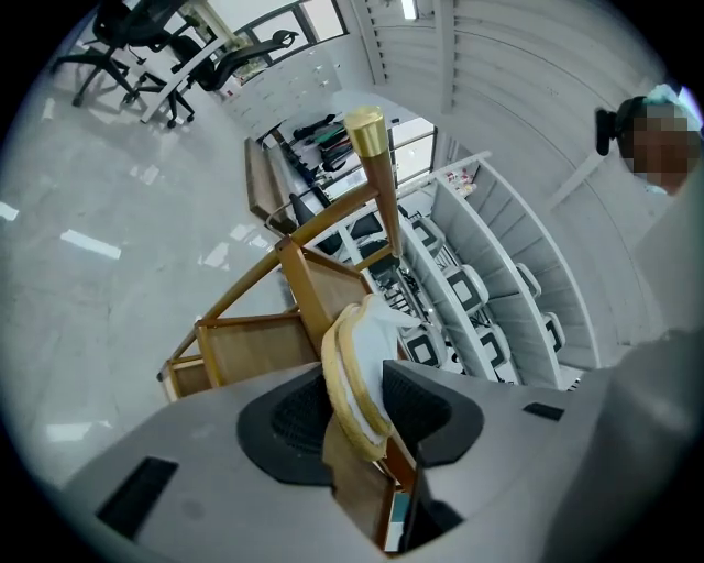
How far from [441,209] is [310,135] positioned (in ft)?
10.393

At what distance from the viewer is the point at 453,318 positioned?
1041mm

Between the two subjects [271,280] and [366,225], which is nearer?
[271,280]

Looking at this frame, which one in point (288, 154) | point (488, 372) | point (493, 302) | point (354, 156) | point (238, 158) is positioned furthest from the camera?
point (354, 156)

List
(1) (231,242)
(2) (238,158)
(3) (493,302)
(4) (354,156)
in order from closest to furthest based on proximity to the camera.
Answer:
(1) (231,242) < (3) (493,302) < (2) (238,158) < (4) (354,156)

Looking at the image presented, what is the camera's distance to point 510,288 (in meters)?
0.850

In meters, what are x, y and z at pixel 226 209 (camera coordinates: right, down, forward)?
(-0.984, -0.540, 1.006)

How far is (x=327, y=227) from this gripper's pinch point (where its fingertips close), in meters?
0.144

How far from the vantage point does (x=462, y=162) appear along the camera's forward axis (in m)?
0.944

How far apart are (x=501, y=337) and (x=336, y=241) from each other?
1.489 metres

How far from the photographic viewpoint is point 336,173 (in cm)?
434.3

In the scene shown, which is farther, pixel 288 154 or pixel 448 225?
pixel 288 154

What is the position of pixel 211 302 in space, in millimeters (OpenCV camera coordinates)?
(-700, 105, 650)

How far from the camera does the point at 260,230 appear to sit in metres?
1.350

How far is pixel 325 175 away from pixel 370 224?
380.9cm

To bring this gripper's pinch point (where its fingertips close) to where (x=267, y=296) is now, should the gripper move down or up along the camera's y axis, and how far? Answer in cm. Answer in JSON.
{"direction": "down", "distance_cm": 5.2}

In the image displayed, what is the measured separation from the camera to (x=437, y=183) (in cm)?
103.5

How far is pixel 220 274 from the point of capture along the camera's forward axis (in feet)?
2.514

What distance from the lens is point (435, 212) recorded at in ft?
4.464

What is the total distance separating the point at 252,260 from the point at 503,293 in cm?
181.0

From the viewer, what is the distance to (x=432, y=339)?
3.172 feet

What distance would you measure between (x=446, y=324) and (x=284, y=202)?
6.592 feet

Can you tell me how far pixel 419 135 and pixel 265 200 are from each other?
5393 millimetres

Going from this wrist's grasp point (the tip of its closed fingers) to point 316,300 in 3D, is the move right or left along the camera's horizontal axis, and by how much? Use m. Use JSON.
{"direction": "left", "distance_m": 0.044}

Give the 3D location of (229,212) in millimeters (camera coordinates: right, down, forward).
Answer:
(-968, -519, 1030)

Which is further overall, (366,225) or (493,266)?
(366,225)

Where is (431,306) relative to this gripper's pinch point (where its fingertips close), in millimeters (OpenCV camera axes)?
(629, 162, 1242)
